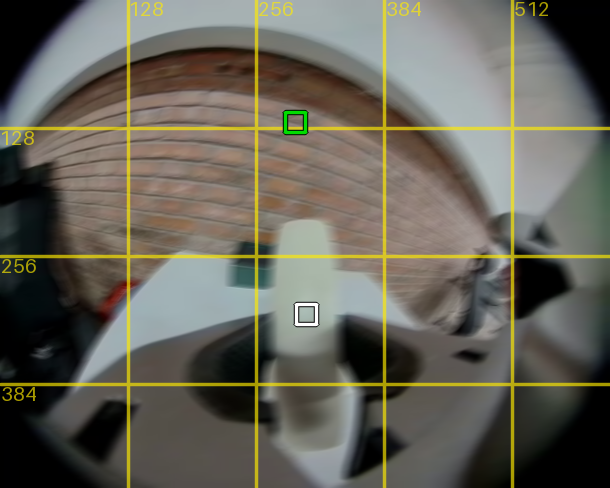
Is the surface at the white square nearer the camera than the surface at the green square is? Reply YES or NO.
YES
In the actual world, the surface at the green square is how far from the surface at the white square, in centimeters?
50.3cm
